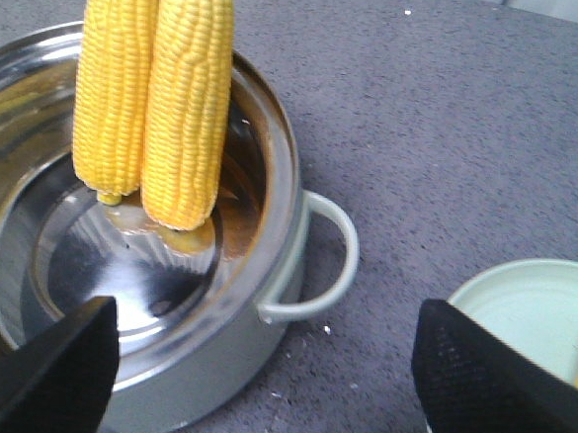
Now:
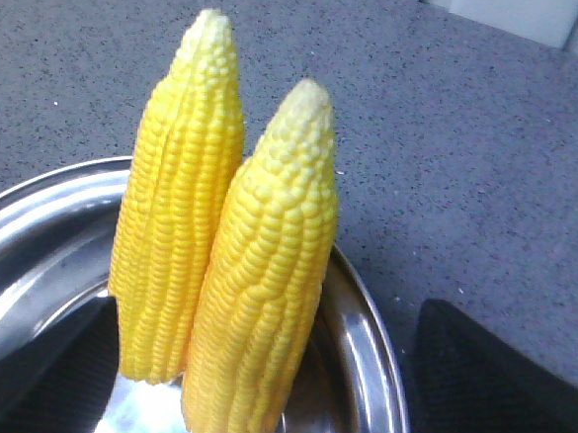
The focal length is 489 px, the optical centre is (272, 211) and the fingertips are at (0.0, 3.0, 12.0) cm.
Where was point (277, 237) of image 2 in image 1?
[197, 10]
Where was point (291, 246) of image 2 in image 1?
[207, 17]
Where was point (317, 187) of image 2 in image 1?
out of view
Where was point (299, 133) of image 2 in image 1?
out of view
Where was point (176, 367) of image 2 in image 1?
[135, 171]
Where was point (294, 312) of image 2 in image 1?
[215, 75]
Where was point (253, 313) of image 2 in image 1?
[188, 76]
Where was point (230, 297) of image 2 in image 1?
[172, 67]
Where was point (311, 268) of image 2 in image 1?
[222, 39]
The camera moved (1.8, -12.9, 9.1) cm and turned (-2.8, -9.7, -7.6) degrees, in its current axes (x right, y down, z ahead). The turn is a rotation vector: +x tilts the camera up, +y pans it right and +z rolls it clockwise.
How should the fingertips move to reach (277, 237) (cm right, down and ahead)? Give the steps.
Match in image 1: (197, 10)
Lens distortion: small
Without the rotation = (197, 10) rotated by (2.8, 9.7, 7.6) degrees = (309, -20)
Disparity in y = -20 - 237 = -257 px
Pixels from centre = -20 - 211 = -231 px
Depth = (focal length * move down - pixels from centre * move ahead) / disparity = (489 * (-12.9) - (-231) * 9.1) / (-257) = (-6308.1 - (-2102.1)) / (-257) = -4206 / (-257) = 16.4 cm
Right of the camera = (x - centre x) * depth / focal length = (277 - 272) * 16.4 / 489 = 0.2 cm
Down from the camera = (y - centre y) * depth / focal length = (237 - 211) * 16.4 / 489 = 0.9 cm
Offset = (right, down, depth) - fingertips = (0.2, 0.9, 16.4) - (0.0, 3.0, 12.0) = (0.2, -2.1, 4.4) cm
Would the fingertips close on that exact spot? no
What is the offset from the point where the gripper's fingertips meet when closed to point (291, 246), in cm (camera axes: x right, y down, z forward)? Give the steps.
Match in image 1: (207, 17)
Lens distortion: small
Without the rotation = (207, 17) rotated by (2.8, 9.7, 7.6) degrees = (318, -12)
Disparity in y = -12 - 246 = -258 px
Pixels from centre = -12 - 211 = -223 px
Depth = (focal length * move down - pixels from centre * move ahead) / disparity = (489 * (-12.9) - (-223) * 9.1) / (-258) = (-6308.1 - (-2029.3)) / (-258) = -4278.8 / (-258) = 16.6 cm
Right of the camera = (x - centre x) * depth / focal length = (291 - 272) * 16.6 / 489 = 0.6 cm
Down from the camera = (y - centre y) * depth / focal length = (246 - 211) * 16.6 / 489 = 1.2 cm
Offset = (right, down, depth) - fingertips = (0.6, 1.2, 16.6) - (0.0, 3.0, 12.0) = (0.6, -1.8, 4.6) cm
Would the fingertips close on that exact spot? no
